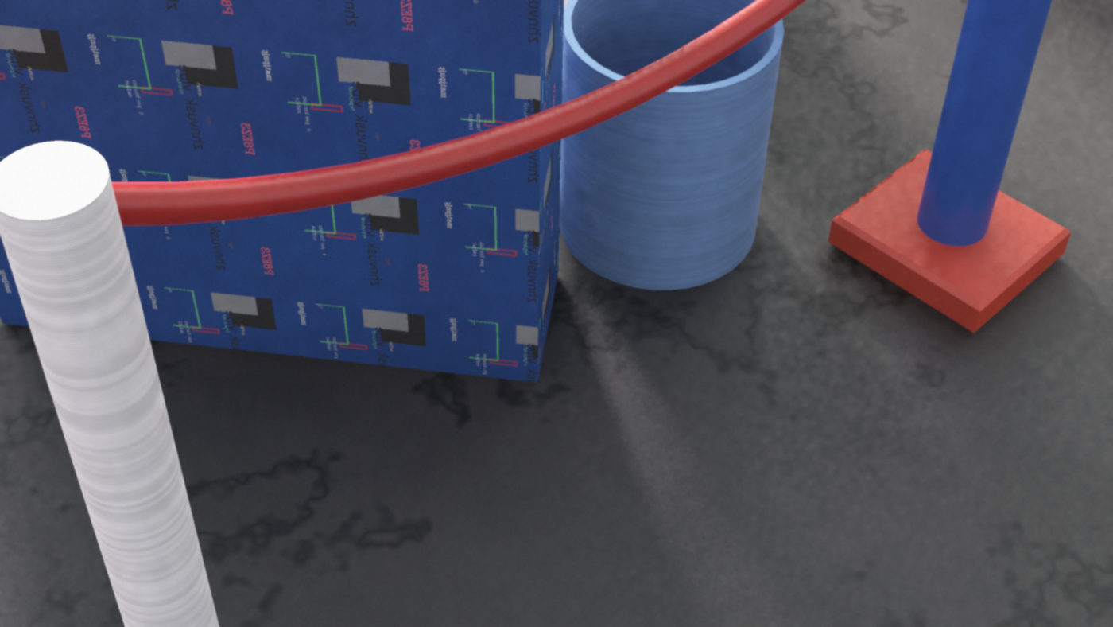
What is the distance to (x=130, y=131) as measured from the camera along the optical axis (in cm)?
51.0

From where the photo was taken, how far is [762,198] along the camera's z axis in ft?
2.10

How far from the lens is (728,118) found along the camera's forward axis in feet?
1.80

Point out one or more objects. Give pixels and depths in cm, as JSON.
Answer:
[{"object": "mug", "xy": [668, 152], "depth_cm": 55.5}]

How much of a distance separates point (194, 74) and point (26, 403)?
0.476 feet

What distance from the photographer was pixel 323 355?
0.57m

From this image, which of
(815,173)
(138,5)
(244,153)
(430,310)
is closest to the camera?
(138,5)

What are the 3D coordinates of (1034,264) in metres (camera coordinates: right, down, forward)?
(0.176, -0.018, 0.597)

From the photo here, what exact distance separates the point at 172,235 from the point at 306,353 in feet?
0.21

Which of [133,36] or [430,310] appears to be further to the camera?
[430,310]

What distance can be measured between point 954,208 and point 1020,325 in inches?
1.96

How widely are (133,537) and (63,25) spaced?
0.683 feet

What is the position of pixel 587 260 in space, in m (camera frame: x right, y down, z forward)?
(0.012, -0.020, 0.608)

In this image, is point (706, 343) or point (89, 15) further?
point (706, 343)

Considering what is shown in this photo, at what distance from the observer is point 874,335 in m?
0.59

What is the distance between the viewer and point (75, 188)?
10.81 inches

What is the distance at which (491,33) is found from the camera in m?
0.46

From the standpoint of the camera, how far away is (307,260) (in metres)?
0.54
